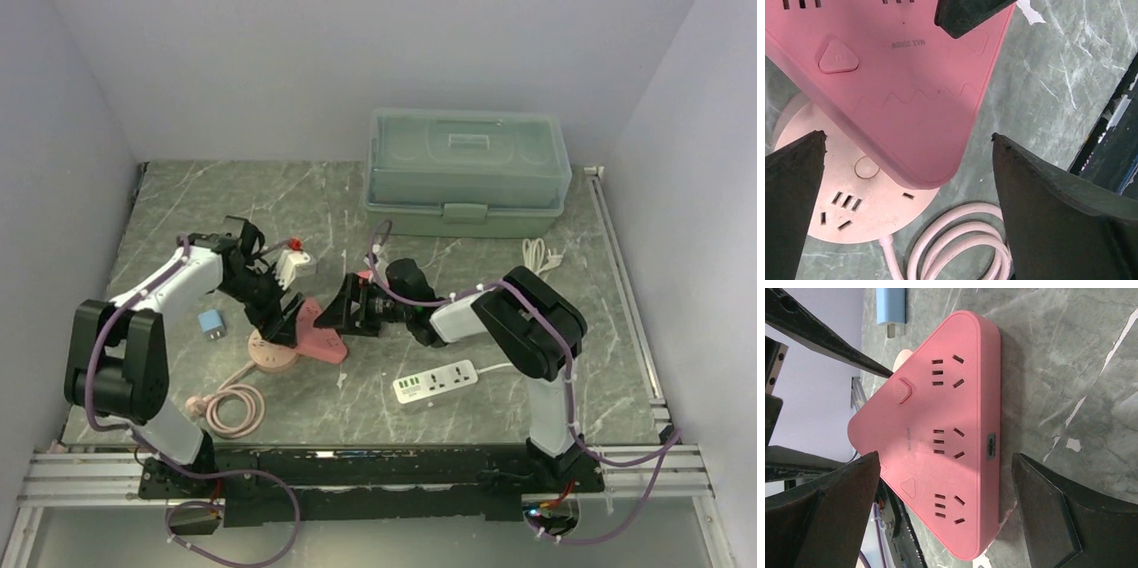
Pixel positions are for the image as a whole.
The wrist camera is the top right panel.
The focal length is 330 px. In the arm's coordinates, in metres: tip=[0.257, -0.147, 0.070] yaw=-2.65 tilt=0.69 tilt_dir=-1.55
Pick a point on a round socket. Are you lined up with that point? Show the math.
Round socket: pixel (850, 210)
Going straight down, the gripper lands at: (907, 139)
Gap right in the image ≈ -0.023 m
Gap up in the image ≈ -0.054 m
Image right, in the arm's axes = (cos(yaw), sin(yaw)) = (cos(-2.65), sin(-2.65)) = (-0.882, -0.472)
Image up, in the arm's axes = (-sin(yaw), cos(yaw)) = (0.472, -0.882)
Move = gap right * image right + gap up * image up = -0.023 * (-0.882, -0.472) + (-0.054) * (0.472, -0.882) = (-0.005, 0.058) m
Target = tip + move = (0.257, -0.147) + (-0.005, 0.058) = (0.252, -0.089) m
Length of the move = sqrt((-0.005)^2 + 0.058^2) = 0.058 m
Lined up (within 0.02 m)? 0.058 >= 0.02, so no
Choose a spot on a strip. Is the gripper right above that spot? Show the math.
Strip: pixel (866, 45)
Going straight down, the gripper lands at: (907, 139)
Gap right in the image ≈ -0.015 m
Gap up in the image ≈ 0.041 m
Image right, in the arm's axes = (cos(yaw), sin(yaw)) = (cos(-2.65), sin(-2.65)) = (-0.882, -0.472)
Image up, in the arm's axes = (-sin(yaw), cos(yaw)) = (0.472, -0.882)
Move = gap right * image right + gap up * image up = -0.015 * (-0.882, -0.472) + 0.041 * (0.472, -0.882) = (0.033, -0.029) m
Target = tip + move = (0.257, -0.147) + (0.033, -0.029) = (0.290, -0.176) m
Length of the move = sqrt(0.033^2 + (-0.029)^2) = 0.044 m
Lined up (within 0.02 m)? 0.044 >= 0.02, so no
